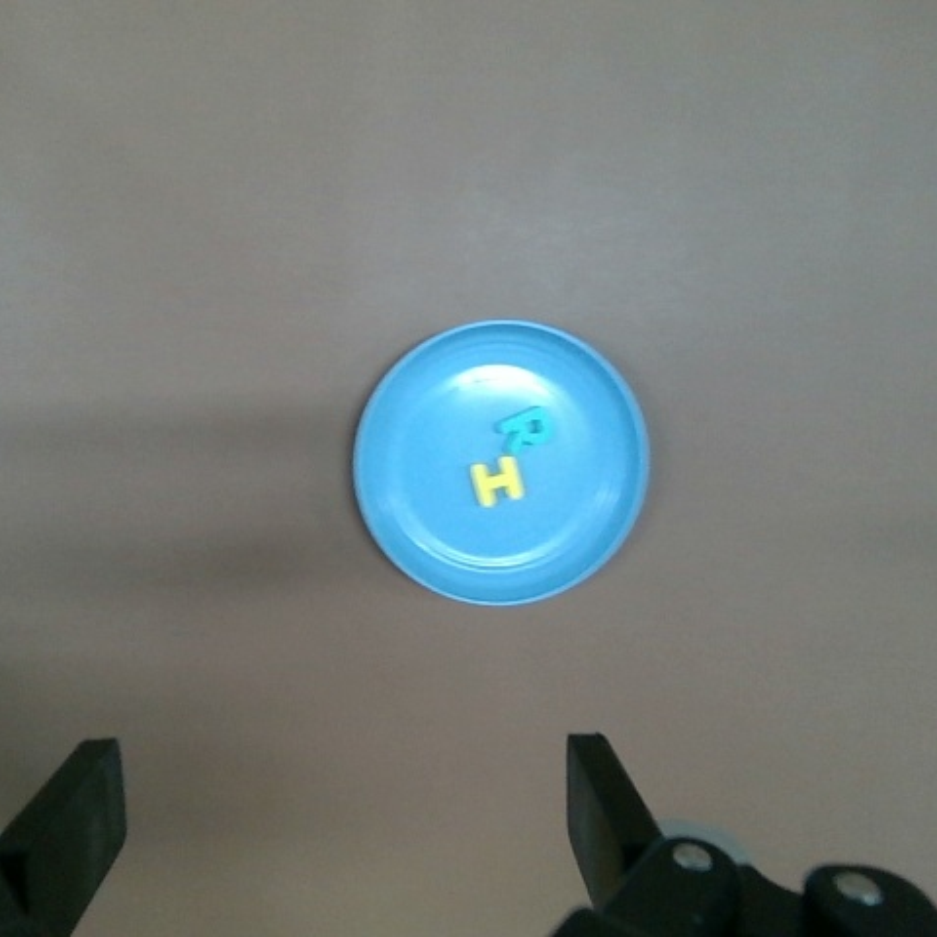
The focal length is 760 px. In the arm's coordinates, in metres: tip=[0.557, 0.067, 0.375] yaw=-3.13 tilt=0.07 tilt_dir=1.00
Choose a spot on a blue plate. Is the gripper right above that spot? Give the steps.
Blue plate: at (403, 498)
Going straight down, the gripper lands at: (395, 466)
Error right in the picture: about 0.005 m
Error up in the picture: about -0.023 m
Picture right, in the arm's axes = (cos(yaw), sin(yaw)) = (cos(-3.13), sin(-3.13)) = (-1.000, -0.012)
Picture up, in the arm's axes = (-sin(yaw), cos(yaw)) = (0.012, -1.000)
Move = error right * picture right + error up * picture up = 0.005 * (-1.000, -0.012) + (-0.023) * (0.012, -1.000) = (-0.005, 0.023) m
Goal = tip + move = (0.557, 0.067) + (-0.005, 0.023) = (0.552, 0.090) m
Length of the move = sqrt((-0.005)^2 + 0.023^2) = 0.024 m
Lined up (within 0.02 m)? 0.024 >= 0.02, so no
